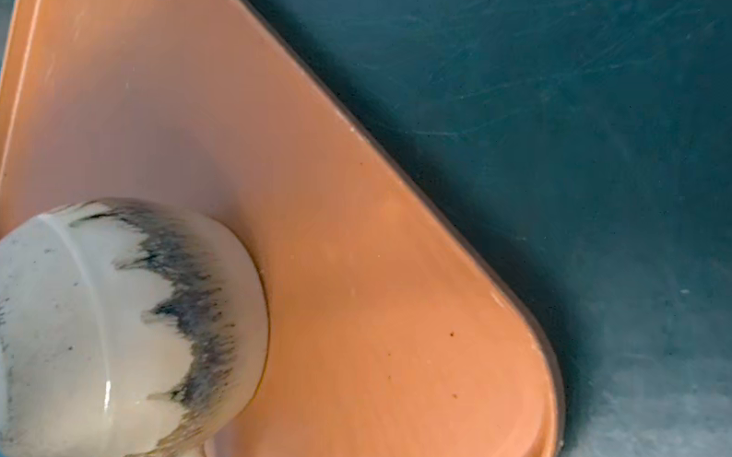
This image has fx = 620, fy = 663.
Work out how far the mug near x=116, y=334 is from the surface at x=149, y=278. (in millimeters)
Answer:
21 millimeters.
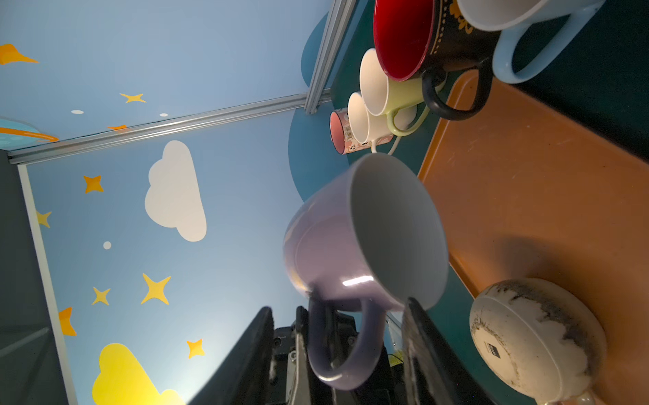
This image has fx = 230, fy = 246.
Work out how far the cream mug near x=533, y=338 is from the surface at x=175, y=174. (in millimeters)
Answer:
867 millimeters.
